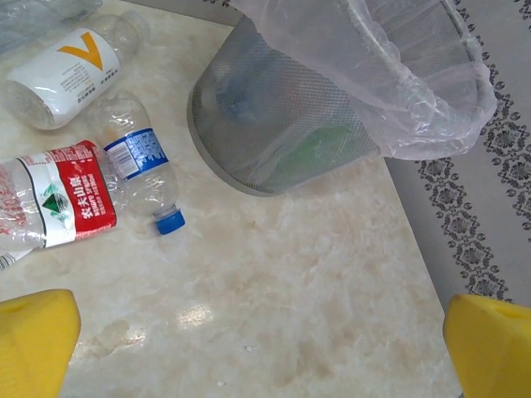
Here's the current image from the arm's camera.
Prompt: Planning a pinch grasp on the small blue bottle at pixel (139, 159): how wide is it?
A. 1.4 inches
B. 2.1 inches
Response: B

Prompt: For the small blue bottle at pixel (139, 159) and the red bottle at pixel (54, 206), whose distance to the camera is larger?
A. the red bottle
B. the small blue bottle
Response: B

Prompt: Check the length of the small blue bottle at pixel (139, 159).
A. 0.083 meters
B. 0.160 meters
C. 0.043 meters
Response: B

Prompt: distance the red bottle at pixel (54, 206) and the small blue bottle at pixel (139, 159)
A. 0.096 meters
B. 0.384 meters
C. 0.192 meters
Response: A

